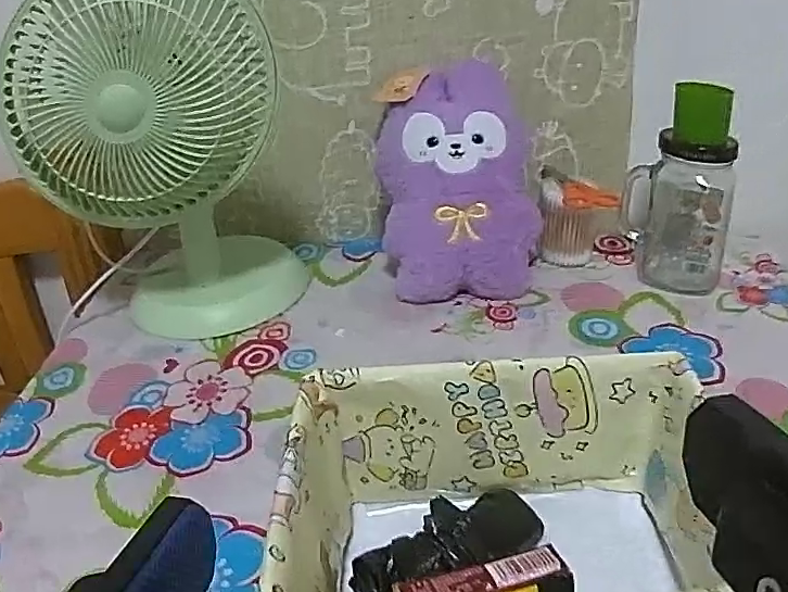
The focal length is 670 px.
Input: Consider two statements: the green fan is to the right of the purple plush toy, and the green fan is to the left of the purple plush toy. Which statement fails, the second claim or the first claim?
Output: The first claim.
Input: With the camera looking straight north, which compass direction, west or east, leads from the green fan toward the purple plush toy?
Output: East.
Input: If the picture were flipped upside down, would the green fan be above the purple plush toy?
Output: No.
Input: Turn the image a quarter turn anticlockwise: which of the purple plush toy or the green fan is then nearer the left-hand edge?
Output: The green fan.
